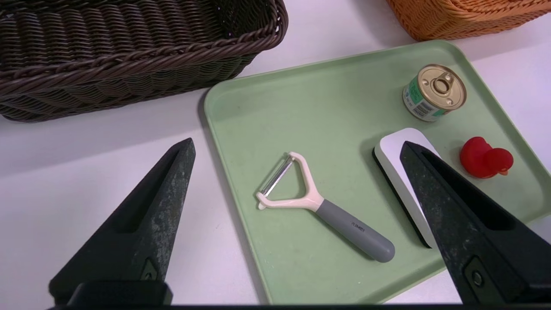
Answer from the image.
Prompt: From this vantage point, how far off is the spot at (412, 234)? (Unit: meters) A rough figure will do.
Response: 0.29 m, roughly.

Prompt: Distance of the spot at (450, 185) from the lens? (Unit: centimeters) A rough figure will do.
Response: Depth: 9 cm.

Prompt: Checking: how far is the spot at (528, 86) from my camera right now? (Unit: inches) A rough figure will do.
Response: About 17 in.

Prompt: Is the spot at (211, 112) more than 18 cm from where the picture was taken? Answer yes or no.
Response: Yes.

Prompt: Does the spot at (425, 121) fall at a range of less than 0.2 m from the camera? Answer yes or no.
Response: No.

